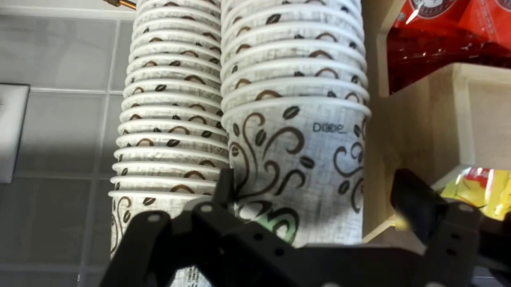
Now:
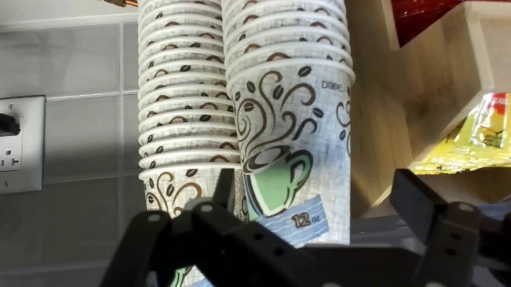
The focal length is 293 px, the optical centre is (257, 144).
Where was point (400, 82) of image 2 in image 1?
[383, 132]
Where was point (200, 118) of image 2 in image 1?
[168, 143]
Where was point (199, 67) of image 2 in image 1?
[175, 88]
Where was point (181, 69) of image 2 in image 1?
[156, 89]
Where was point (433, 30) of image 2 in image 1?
[420, 86]
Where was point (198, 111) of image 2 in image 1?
[166, 135]
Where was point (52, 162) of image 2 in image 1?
[26, 155]
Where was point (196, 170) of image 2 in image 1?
[154, 199]
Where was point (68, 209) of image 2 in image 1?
[36, 205]
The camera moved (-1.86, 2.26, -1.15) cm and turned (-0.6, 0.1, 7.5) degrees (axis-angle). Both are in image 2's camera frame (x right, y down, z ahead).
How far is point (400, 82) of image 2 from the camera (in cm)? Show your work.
Same point in image 1: (383, 132)
Lens distortion: small
Without the rotation = (383, 132) rotated by (0.6, -0.1, -7.5) degrees = (380, 113)
Disparity in y = 113 - 82 = 31 px
Pixels from centre = 113 - 144 = -31 px
Depth = (focal length * move down - pixels from centre * move ahead) / disparity = (293 * 2.26 - (-31) * (-1.15)) / 31 = (662.18 - 35.65) / 31 = 626.53 / 31 = 20.2 cm
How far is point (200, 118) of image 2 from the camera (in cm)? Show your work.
Same point in image 1: (168, 143)
Lens distortion: small
Without the rotation = (168, 143) rotated by (0.6, -0.1, -7.5) degrees = (168, 152)
Disparity in y = 152 - 118 = 34 px
Pixels from centre = 152 - 144 = 8 px
Depth = (focal length * move down - pixels from centre * move ahead) / disparity = (293 * 2.26 - 8 * (-1.15)) / 34 = (662.18 - (-9.2)) / 34 = 671.38 / 34 = 19.7 cm
